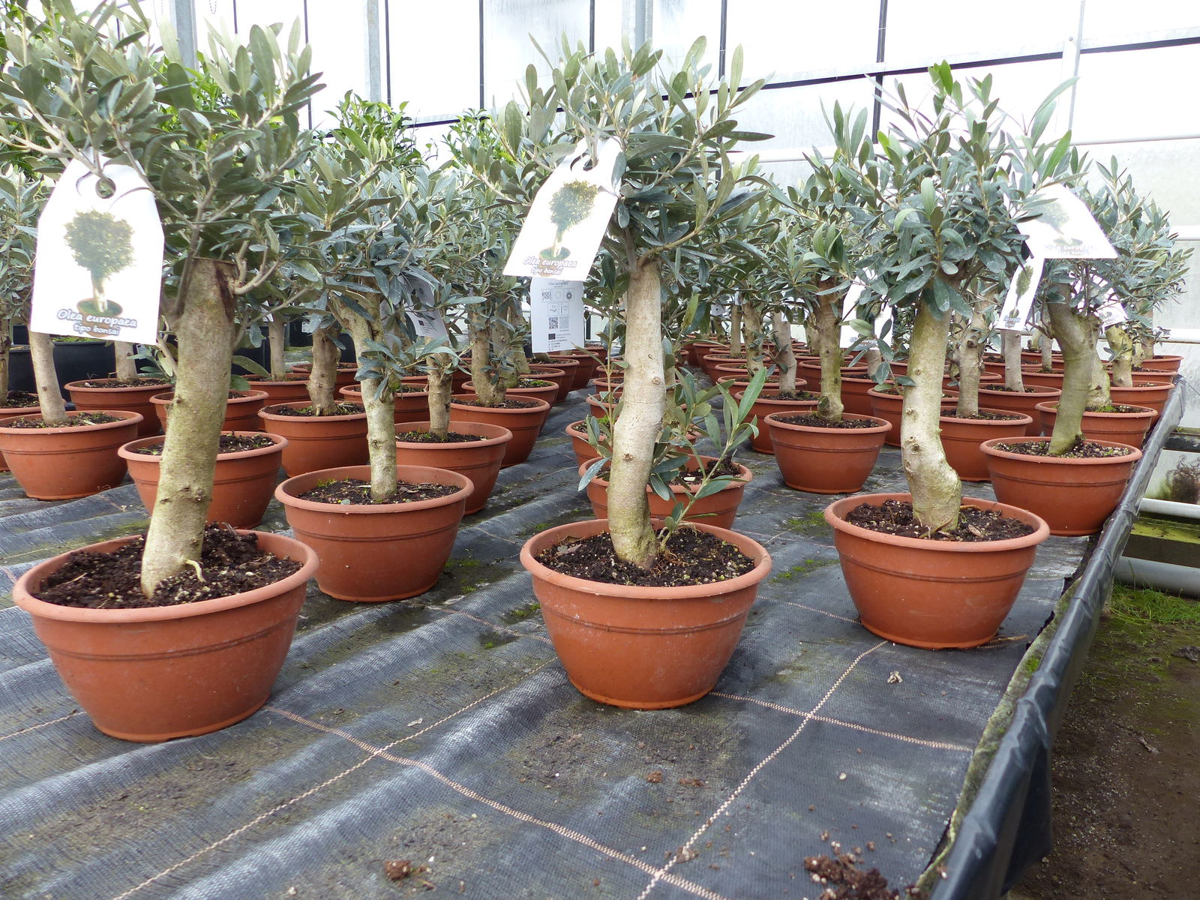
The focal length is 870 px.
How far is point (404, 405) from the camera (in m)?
2.013
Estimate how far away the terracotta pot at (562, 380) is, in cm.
283.8
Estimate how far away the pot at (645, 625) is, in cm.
95.9
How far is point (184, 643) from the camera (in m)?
0.708
